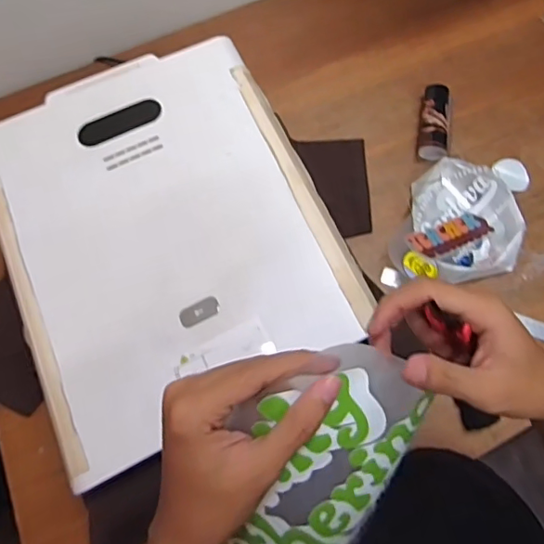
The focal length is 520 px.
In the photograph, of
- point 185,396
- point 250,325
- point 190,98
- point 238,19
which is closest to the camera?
point 185,396

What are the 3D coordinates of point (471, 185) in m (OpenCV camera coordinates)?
(0.333, -0.146, 0.839)

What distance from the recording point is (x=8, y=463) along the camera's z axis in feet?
2.68

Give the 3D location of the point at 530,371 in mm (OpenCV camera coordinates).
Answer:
(159, 59, 327)

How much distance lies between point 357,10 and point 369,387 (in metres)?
0.86

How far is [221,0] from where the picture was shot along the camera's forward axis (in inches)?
41.46

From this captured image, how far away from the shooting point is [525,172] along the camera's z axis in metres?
0.86

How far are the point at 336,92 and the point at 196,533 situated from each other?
781mm

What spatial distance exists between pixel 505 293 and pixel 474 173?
198 millimetres

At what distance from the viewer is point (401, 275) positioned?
82.4 cm

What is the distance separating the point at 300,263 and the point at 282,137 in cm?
19.1

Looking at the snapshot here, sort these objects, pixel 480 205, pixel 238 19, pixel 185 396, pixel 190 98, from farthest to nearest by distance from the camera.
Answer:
1. pixel 238 19
2. pixel 480 205
3. pixel 190 98
4. pixel 185 396

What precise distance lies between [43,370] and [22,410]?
19.0 cm

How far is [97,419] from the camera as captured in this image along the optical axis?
0.67 metres

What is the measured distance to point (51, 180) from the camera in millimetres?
733

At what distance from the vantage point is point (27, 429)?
83.5 centimetres

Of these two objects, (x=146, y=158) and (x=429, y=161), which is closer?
(x=146, y=158)

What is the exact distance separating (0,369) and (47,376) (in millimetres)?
207

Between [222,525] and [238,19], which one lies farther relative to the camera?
[238,19]

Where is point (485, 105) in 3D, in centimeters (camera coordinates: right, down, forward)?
(39.0, -30.2, 88.7)

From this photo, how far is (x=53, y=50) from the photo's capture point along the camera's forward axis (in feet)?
3.50

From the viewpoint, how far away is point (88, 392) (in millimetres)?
673
